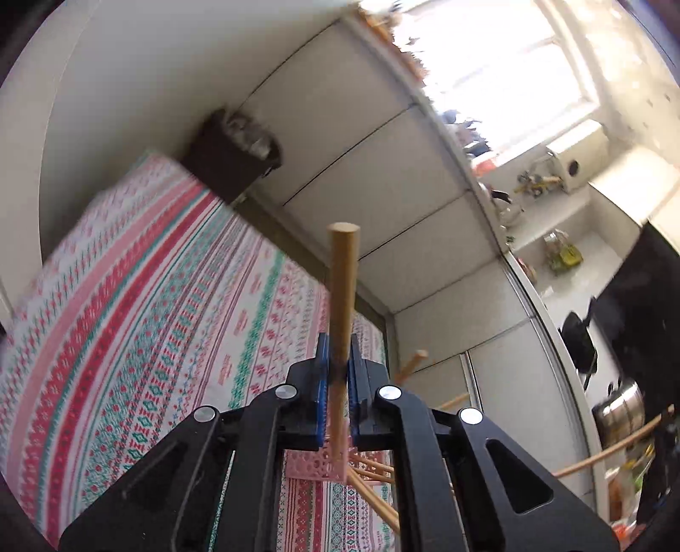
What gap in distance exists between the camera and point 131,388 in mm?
178

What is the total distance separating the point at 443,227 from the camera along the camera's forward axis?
3.378 feet

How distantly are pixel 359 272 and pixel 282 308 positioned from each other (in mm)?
839

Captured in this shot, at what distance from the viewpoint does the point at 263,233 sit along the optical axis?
98.8cm

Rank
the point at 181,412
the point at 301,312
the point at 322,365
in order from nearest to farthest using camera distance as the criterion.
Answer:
the point at 322,365
the point at 181,412
the point at 301,312

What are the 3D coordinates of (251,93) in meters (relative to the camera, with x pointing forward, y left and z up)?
(0.699, 0.304, 0.631)

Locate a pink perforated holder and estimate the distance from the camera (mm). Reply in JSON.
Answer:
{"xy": [315, 467], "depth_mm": 234}

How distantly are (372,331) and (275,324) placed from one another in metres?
0.28

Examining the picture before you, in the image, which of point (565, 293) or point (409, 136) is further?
point (565, 293)

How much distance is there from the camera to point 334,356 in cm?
9.3

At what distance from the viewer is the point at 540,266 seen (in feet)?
4.47

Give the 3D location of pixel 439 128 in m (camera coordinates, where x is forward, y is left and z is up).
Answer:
(0.755, -0.342, 0.515)

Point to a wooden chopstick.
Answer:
[342, 297]

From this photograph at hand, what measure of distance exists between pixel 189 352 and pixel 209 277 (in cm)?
10.9

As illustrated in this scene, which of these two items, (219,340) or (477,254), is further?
(477,254)

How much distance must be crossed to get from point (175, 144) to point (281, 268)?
473 mm

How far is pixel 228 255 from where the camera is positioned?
1.206 feet

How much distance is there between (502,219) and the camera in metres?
1.40

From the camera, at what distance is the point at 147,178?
286 mm
